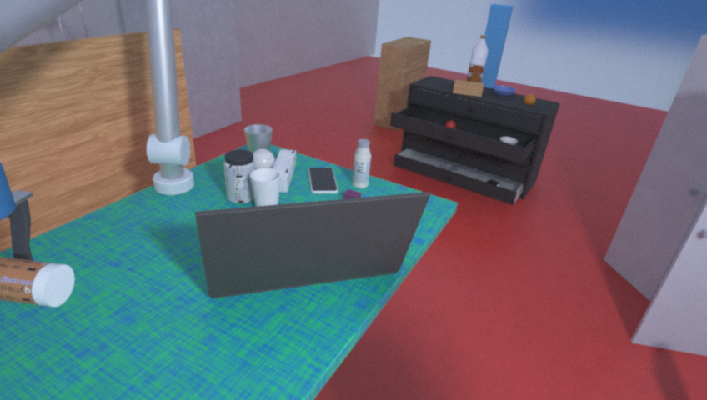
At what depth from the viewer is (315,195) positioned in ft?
3.65

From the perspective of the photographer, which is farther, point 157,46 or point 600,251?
point 600,251

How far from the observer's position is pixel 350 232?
71.9cm

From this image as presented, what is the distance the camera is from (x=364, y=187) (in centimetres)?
116.7

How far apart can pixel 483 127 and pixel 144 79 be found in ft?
6.13

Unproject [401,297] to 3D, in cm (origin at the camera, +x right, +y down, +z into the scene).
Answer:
(19.1, 38.8, 174.5)

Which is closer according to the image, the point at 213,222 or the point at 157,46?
the point at 213,222

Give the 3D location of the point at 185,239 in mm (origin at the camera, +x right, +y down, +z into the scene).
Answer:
(-350, 83, 911)

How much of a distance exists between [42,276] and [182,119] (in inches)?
42.02

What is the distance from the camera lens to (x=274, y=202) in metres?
1.01

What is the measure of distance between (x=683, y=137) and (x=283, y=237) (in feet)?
5.55

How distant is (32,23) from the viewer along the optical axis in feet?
1.76

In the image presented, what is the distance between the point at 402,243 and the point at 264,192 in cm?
36.2

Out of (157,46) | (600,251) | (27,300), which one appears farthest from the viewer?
(600,251)

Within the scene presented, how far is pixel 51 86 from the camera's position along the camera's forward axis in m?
1.11

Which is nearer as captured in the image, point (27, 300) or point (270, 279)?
point (27, 300)

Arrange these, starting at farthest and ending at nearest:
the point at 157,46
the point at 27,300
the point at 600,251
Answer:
the point at 600,251, the point at 157,46, the point at 27,300

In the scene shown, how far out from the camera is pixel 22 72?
1049mm

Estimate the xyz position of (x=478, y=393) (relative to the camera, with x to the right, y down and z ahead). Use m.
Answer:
(0.396, 0.612, 1.379)

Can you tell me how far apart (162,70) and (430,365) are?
1.19 m

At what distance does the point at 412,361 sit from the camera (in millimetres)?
1472

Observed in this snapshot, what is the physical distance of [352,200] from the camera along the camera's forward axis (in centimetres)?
66.3

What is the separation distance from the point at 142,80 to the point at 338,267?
37.46 inches
